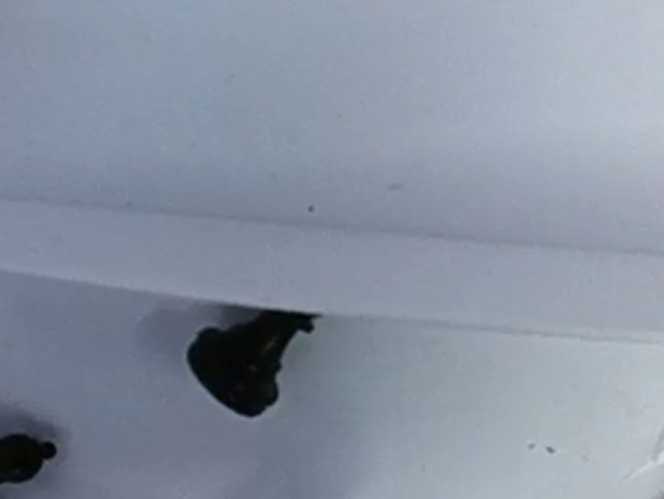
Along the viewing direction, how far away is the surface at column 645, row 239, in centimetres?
10.3
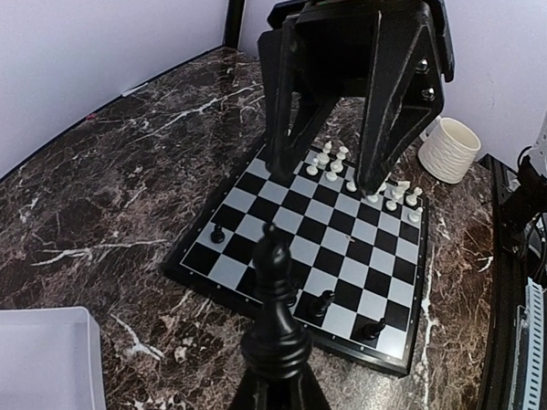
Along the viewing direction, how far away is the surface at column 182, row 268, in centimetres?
31.0
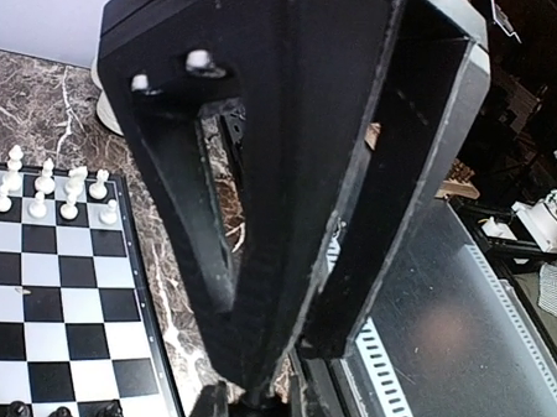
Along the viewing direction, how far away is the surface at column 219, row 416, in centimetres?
7.9
